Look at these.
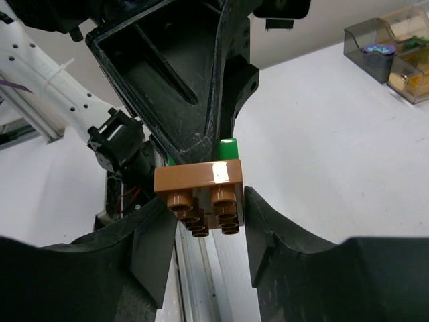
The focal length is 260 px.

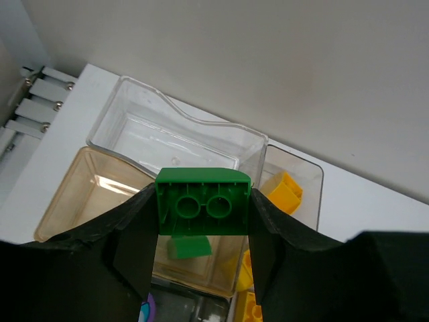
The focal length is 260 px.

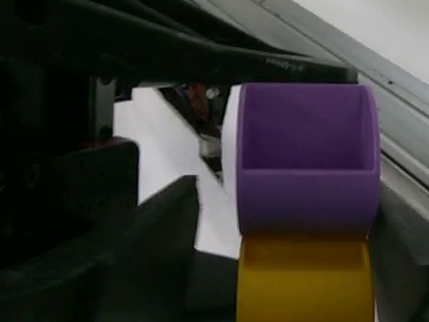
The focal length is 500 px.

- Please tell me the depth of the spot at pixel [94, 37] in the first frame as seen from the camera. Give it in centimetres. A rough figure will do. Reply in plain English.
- 12 cm or so.
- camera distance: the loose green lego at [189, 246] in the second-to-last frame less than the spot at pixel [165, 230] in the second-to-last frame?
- no
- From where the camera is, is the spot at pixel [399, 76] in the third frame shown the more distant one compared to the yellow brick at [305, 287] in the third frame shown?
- yes
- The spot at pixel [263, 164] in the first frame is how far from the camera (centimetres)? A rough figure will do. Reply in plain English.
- Estimated at 48 cm.
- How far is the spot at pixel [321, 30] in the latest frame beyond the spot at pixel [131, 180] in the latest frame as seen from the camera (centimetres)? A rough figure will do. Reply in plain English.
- That's about 18 cm.
